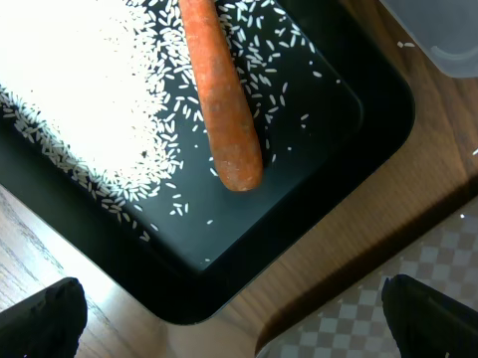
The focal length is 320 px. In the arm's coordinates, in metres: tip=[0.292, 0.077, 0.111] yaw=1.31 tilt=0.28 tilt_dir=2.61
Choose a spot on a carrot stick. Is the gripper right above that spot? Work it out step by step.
Carrot stick: pixel (228, 120)
Spot straight below the gripper: (217, 197)
Error right in the picture ≈ 0.006 m
Error up in the picture ≈ 0.049 m
Picture right, in the arm's axes = (cos(yaw), sin(yaw)) = (cos(1.31), sin(1.31)) = (0.258, 0.966)
Picture up, in the arm's axes = (-sin(yaw), cos(yaw)) = (-0.966, 0.258)
Move = error right × picture right + error up × picture up = 0.006 × (0.258, 0.966) + 0.049 × (-0.966, 0.258) = (-0.046, 0.018) m
Goal = tip + move = (0.292, 0.077) + (-0.046, 0.018) = (0.246, 0.095) m
Distance to move = √((-0.046)² + 0.018²) = 0.049 m
Lined up (within 0.02 m)? 0.049 ≥ 0.02, so no
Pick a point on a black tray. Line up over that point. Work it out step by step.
Black tray: pixel (182, 289)
Spot straight below the gripper: (217, 197)
Error right in the picture ≈ -0.024 m
Error up in the picture ≈ -0.062 m
Picture right, in the arm's axes = (cos(yaw), sin(yaw)) = (cos(1.31), sin(1.31)) = (0.258, 0.966)
Picture up, in the arm's axes = (-sin(yaw), cos(yaw)) = (-0.966, 0.258)
Move = error right × picture right + error up × picture up = -0.024 × (0.258, 0.966) + (-0.062) × (-0.966, 0.258) = (0.054, -0.039) m
Goal = tip + move = (0.292, 0.077) + (0.054, -0.039) = (0.346, 0.038) m
Distance to move = √(0.054² + (-0.039)²) = 0.067 m
Lined up to begin with (within 0.02 m)? 0.067 ≥ 0.02, so no
